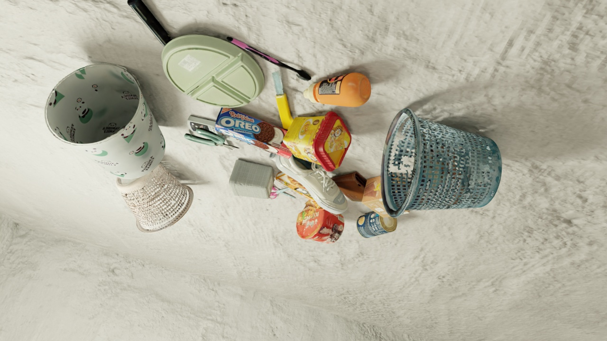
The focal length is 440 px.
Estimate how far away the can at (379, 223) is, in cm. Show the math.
Edges: (357, 228), (396, 218)
Real size across the line of sight ~ 12.6 cm
Apparent size = sqrt((396 - 357)**2 + (228 - 218)**2) = 40 px
Depth = focal length * real size / apparent size = 440 * 12.6 / 40 = 138.6 cm
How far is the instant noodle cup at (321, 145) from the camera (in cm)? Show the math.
Edges: (283, 140), (351, 140)
Real size across the line of sight ~ 15.9 cm
Apparent size = 351 - 283 = 68 px
Depth = focal length * real size / apparent size = 440 * 15.9 / 68 = 102.9 cm
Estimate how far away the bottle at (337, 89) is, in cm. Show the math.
Edges: (303, 92), (371, 92)
Real size across the line of sight ~ 13.9 cm
Apparent size = 371 - 303 = 68 px
Depth = focal length * real size / apparent size = 440 * 13.9 / 68 = 89.9 cm
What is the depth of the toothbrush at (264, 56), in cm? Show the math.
Edges: (227, 37), (310, 79)
Real size across the line of sight ~ 19.1 cm
Apparent size = sqrt((310 - 227)**2 + (79 - 37)**2) = 93 px
Depth = focal length * real size / apparent size = 440 * 19.1 / 93 = 90.4 cm
